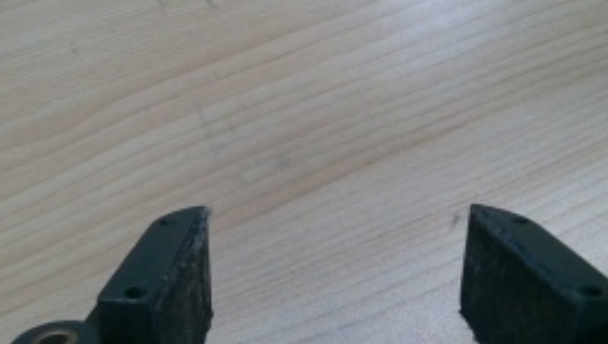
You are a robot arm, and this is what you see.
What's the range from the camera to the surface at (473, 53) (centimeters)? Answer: 20.4
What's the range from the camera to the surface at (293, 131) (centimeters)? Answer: 18.9
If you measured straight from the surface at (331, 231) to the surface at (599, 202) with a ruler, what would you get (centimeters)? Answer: 8.3
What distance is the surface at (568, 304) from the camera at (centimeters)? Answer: 7.0
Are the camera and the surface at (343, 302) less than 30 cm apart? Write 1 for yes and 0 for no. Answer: 1
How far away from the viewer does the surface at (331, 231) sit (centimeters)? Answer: 16.4
